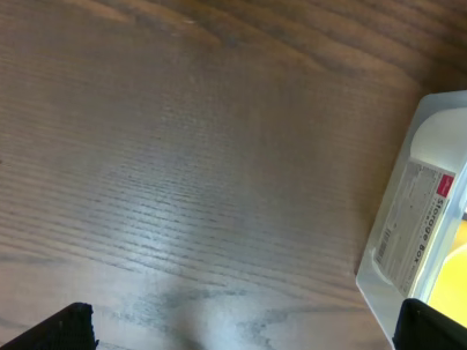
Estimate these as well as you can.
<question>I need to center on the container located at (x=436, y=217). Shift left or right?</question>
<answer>Right</answer>
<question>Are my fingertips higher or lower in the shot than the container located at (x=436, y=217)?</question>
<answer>Lower</answer>
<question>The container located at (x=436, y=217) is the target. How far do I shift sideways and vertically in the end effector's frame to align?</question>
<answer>Right: 4.3 inches and down: 1.3 inches</answer>
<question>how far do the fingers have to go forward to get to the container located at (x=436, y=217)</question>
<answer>4.2 inches</answer>
